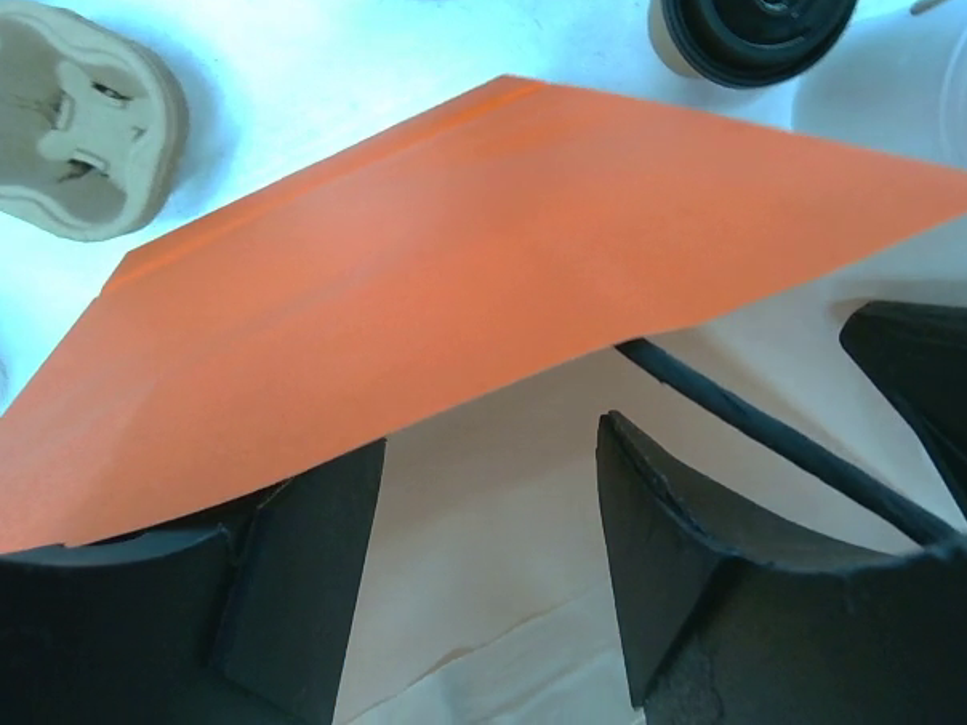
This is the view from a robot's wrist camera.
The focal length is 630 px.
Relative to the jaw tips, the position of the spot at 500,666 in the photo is lower.
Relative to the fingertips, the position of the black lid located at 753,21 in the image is higher.
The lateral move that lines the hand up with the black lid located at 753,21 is 0.11m to the right.
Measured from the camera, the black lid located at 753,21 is 0.27m away.
